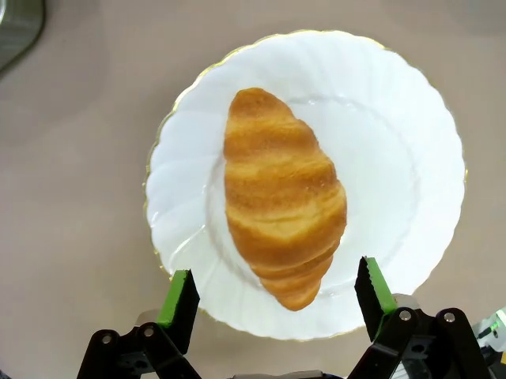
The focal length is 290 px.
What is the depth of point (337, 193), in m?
0.15
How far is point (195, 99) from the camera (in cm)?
15.3
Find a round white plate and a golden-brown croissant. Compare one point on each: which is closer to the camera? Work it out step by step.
Round white plate: pixel (411, 142), depth: about 16.4 cm
Golden-brown croissant: pixel (281, 202), depth: about 13.9 cm
Depths: 13.9 < 16.4
Answer: golden-brown croissant
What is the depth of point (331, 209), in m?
0.15
